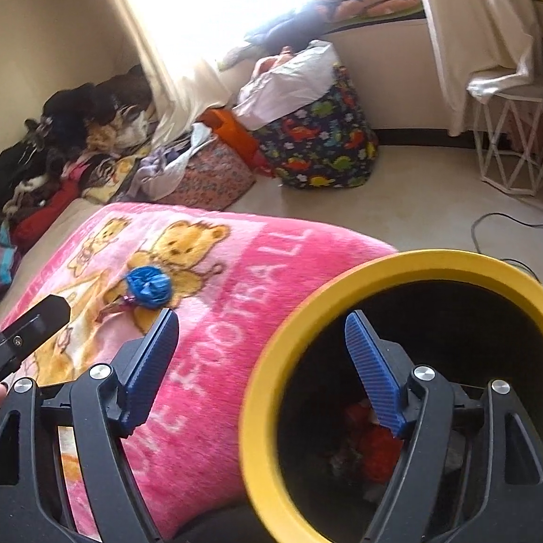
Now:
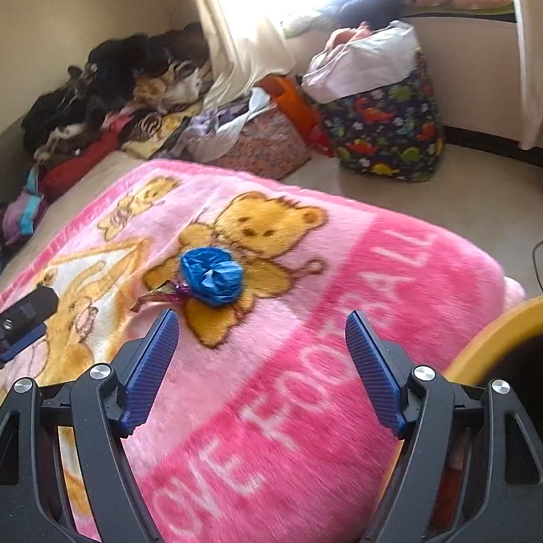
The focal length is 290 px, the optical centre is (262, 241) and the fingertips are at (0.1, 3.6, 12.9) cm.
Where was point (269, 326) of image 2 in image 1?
[188, 315]
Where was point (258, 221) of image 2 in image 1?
[182, 243]
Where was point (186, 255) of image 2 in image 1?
[130, 274]
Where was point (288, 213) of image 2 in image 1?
[203, 233]
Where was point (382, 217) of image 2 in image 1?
[270, 224]
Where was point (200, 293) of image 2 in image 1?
[141, 299]
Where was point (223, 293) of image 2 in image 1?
[157, 297]
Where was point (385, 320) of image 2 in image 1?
[263, 297]
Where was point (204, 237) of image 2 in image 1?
[144, 260]
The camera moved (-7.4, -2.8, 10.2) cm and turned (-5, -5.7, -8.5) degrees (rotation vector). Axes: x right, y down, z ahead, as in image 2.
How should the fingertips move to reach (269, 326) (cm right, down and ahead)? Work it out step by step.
Match in image 1: (188, 315)
Lens distortion: too large to triangulate
Estimated depth ≈ 25.6 cm
Right of the camera ≈ 0.6 cm
Down from the camera ≈ 7.8 cm
From the fingertips = (right, down, depth) − fingertips = (0.6, 7.8, 25.6) − (0.1, 3.6, 12.9) = (0.5, 4.2, 12.7) cm
If I closed now, would that point be between the fingertips? no
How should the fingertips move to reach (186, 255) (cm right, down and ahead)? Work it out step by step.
Match in image 1: (130, 274)
Lens distortion: too large to triangulate
Estimated depth ≈ 30.8 cm
Right of the camera ≈ -8.3 cm
Down from the camera ≈ 1.6 cm
From the fingertips = (right, down, depth) − fingertips = (-8.3, 1.6, 30.8) − (0.1, 3.6, 12.9) = (-8.4, -2.0, 17.9) cm
If I closed now, would that point be between the fingertips? no
